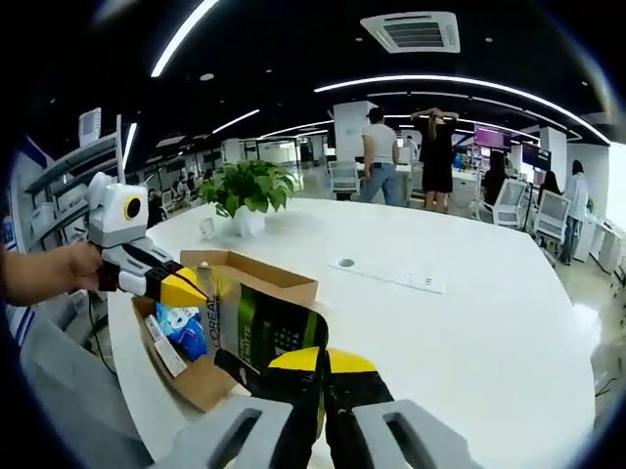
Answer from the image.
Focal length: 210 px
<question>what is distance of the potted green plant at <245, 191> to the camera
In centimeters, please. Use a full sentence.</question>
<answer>The potted green plant at <245, 191> appears at a camera distance of 67.2 centimeters.</answer>
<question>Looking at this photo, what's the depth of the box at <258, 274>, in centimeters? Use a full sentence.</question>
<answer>From the lens, the box at <258, 274> is about 47.3 centimeters away.</answer>
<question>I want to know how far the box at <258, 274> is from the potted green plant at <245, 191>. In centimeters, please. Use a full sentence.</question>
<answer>The box at <258, 274> and the potted green plant at <245, 191> sit about 35.5 centimeters from each other.</answer>
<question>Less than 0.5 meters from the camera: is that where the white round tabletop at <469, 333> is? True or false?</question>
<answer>True</answer>
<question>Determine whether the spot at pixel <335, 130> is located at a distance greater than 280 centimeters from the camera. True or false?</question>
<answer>True</answer>
